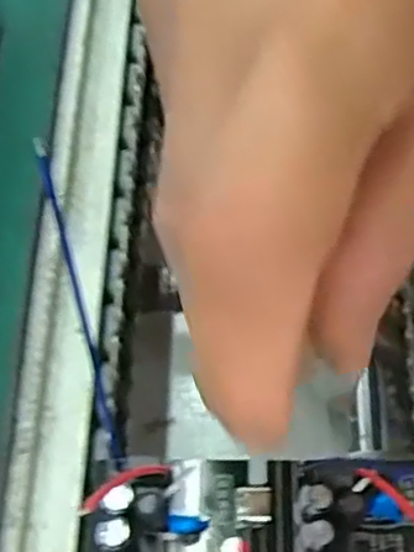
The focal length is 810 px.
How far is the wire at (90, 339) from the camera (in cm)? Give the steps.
Edges: (37, 138), (120, 470)
Real size ≈ 9.2 cm
Size in the image = √((120 − 37)² + (470 − 138)²) = 342 px
Distance from the camera = focal length × real size / size in the image = 810 × 9.2 / 342 = 21.8 cm
